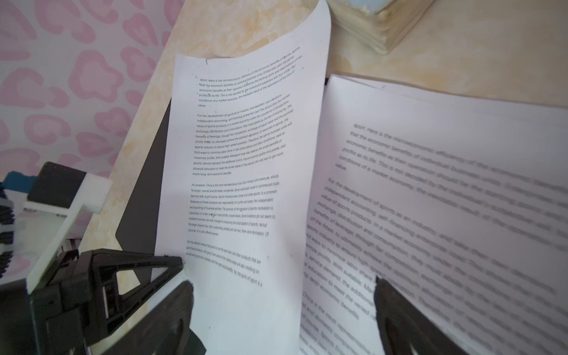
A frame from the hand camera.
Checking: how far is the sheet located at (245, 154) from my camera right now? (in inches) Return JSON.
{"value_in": 8.5}

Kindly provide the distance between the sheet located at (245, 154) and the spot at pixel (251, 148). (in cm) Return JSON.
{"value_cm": 0.9}

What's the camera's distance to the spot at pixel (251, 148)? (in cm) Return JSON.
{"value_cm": 21.2}

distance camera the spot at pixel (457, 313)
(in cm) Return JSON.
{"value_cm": 11.2}

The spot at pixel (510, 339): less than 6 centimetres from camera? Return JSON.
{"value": false}

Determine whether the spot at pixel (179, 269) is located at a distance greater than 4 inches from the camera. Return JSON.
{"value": true}

